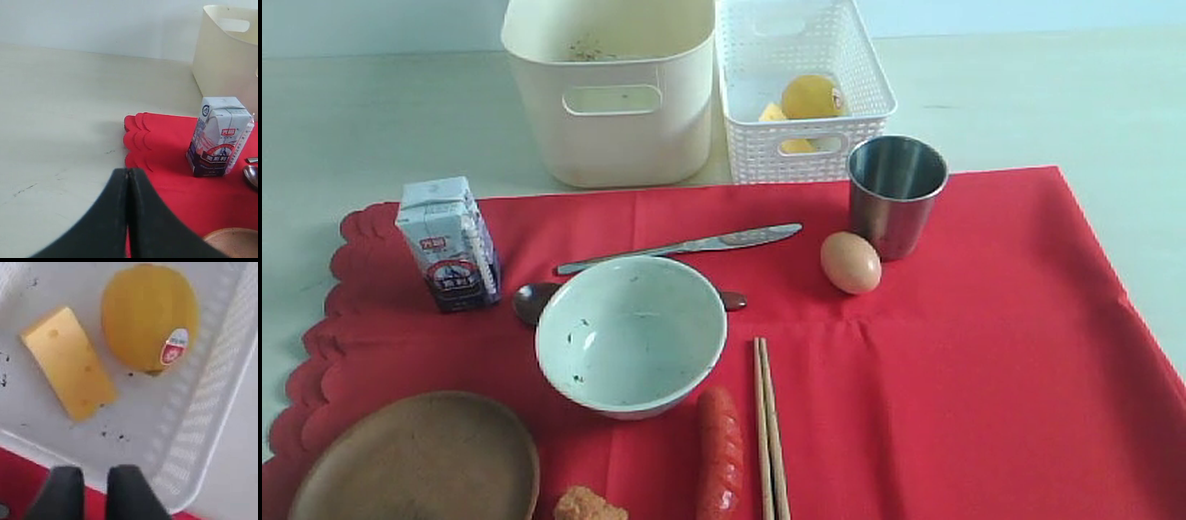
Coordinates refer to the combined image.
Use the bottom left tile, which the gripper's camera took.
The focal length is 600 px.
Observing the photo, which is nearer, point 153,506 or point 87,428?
point 153,506

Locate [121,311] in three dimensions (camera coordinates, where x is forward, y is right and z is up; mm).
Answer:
(334, -4, 45)

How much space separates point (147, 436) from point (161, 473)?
0.078 ft

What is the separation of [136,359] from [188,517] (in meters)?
0.097

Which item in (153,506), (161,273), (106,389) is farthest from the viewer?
(106,389)

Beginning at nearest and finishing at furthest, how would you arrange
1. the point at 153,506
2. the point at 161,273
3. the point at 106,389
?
1. the point at 153,506
2. the point at 161,273
3. the point at 106,389

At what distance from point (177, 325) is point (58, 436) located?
0.339ft

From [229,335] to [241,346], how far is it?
0.054m

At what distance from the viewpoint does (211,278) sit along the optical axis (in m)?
0.386

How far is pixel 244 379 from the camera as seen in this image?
1.259 ft

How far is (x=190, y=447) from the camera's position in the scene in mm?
320

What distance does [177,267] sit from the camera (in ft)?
1.268

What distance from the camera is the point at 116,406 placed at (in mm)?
373

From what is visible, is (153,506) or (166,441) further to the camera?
(166,441)

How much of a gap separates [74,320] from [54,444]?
0.260 feet

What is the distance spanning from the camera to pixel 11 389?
37.1cm

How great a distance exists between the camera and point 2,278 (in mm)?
340

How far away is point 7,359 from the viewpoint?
0.374 meters

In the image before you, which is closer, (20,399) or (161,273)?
(161,273)

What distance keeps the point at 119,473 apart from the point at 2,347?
27.7 centimetres

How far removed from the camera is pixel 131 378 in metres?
0.376

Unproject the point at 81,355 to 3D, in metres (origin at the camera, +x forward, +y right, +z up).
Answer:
(0.351, -0.028, 0.021)

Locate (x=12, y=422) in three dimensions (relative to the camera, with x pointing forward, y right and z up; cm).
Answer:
(36.9, -7.2, -2.0)
